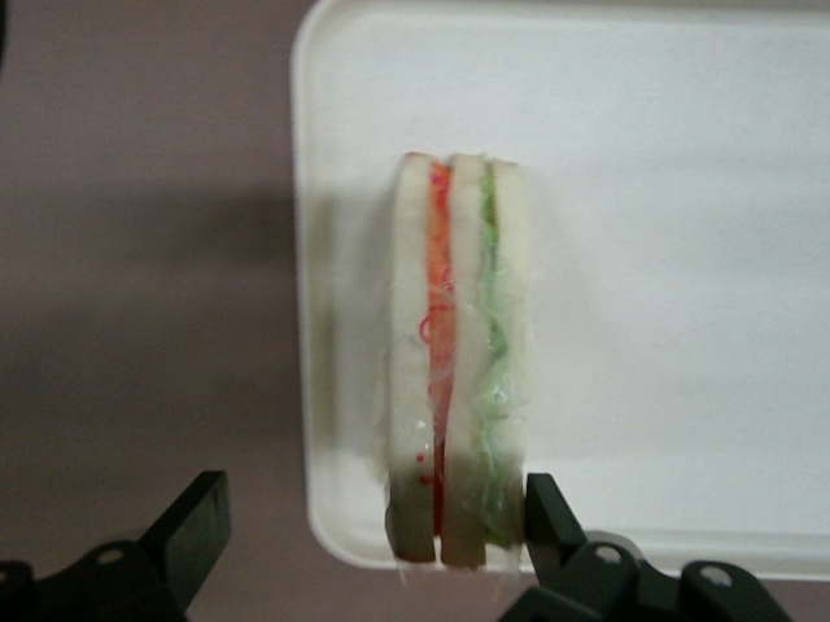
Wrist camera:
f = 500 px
(1) Determine how far the end effector tips are from the sandwich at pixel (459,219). Answer in a sentence.
Solution: The sandwich is 0.087 metres away.
